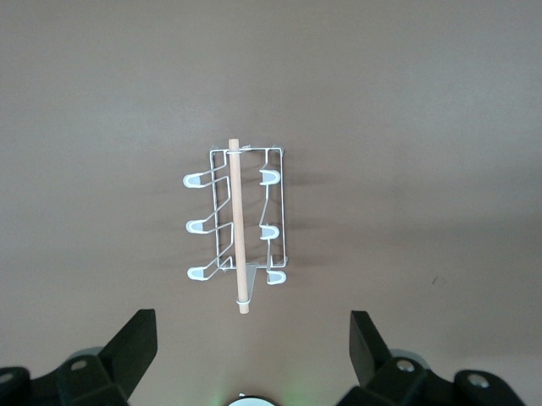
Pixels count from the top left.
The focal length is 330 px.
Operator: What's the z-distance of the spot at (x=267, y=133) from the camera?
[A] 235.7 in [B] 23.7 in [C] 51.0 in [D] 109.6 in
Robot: [B] 23.7 in
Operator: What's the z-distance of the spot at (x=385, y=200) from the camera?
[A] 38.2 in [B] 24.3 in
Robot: [B] 24.3 in
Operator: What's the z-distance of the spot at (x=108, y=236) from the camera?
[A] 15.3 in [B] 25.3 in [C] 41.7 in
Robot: [B] 25.3 in
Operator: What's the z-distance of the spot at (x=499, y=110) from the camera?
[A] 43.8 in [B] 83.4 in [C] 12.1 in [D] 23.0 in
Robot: [D] 23.0 in
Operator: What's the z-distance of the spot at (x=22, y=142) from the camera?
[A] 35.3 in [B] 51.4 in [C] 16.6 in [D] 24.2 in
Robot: [D] 24.2 in
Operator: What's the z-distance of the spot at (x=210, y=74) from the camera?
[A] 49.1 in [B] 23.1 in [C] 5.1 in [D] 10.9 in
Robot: [B] 23.1 in
